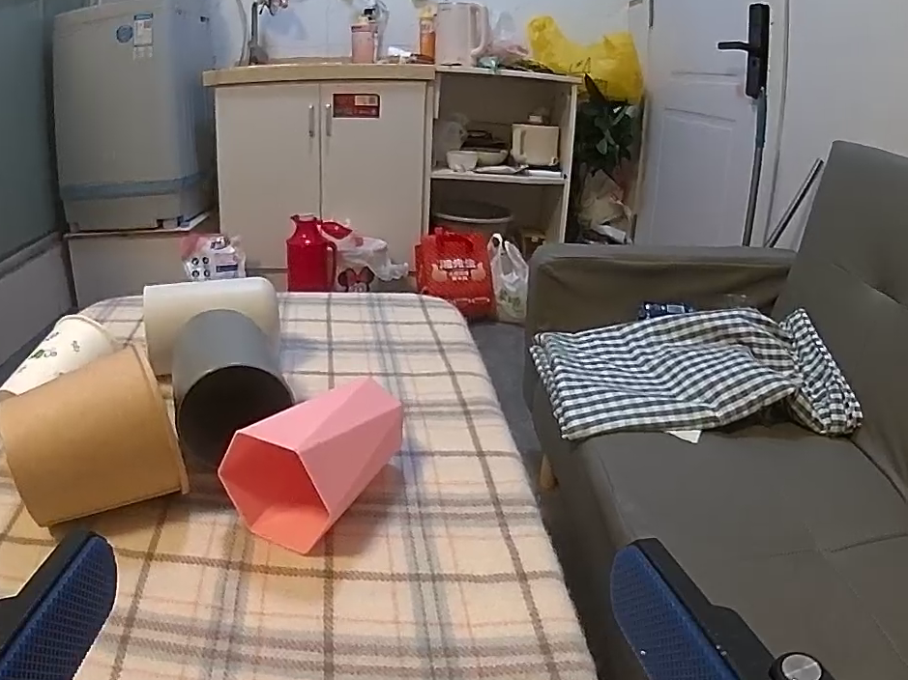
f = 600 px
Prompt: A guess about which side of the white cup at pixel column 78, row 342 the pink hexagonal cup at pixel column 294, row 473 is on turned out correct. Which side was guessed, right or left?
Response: Right.

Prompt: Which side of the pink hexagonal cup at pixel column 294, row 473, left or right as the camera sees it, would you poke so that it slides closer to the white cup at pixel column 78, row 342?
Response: Right.

